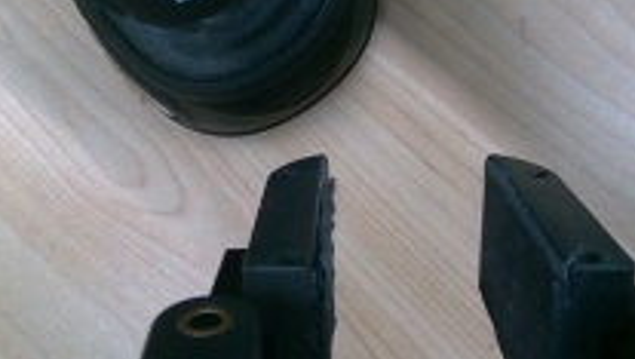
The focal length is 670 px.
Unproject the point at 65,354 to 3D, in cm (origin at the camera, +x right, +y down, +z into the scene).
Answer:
(-7.0, 4.9, 19.1)

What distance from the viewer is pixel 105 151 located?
7.49 inches

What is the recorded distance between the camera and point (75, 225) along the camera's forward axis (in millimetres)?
191

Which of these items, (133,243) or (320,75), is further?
(133,243)

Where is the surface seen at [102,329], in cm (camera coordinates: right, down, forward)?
(-6.0, 4.2, 19.0)

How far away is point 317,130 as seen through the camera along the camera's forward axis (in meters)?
0.187

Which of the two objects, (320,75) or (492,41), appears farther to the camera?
(492,41)

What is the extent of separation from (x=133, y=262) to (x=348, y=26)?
8.9 centimetres

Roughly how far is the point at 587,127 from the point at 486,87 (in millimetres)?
31

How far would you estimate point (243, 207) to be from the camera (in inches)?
7.42

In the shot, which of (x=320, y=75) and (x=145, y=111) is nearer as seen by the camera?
(x=320, y=75)

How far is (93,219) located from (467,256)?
0.345 ft

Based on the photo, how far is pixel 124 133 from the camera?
190 mm

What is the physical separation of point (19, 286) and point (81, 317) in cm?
1.9

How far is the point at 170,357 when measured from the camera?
0.217 feet

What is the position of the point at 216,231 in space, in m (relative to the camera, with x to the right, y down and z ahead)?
(-0.028, 0.014, 0.189)

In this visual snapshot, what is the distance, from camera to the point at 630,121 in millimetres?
183

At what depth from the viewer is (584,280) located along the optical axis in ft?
0.232

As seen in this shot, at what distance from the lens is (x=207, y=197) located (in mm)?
189

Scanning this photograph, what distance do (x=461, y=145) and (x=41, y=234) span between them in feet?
0.395
